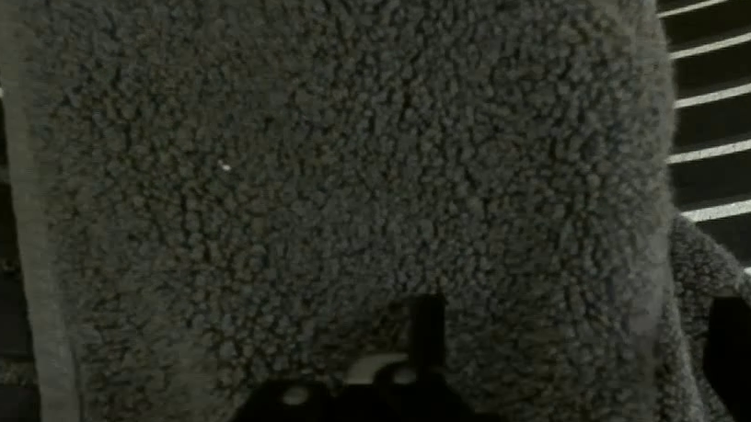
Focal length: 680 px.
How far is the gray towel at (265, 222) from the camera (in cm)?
16.3
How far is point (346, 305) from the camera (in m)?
0.16
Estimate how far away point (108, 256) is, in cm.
16.1
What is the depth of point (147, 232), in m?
0.16
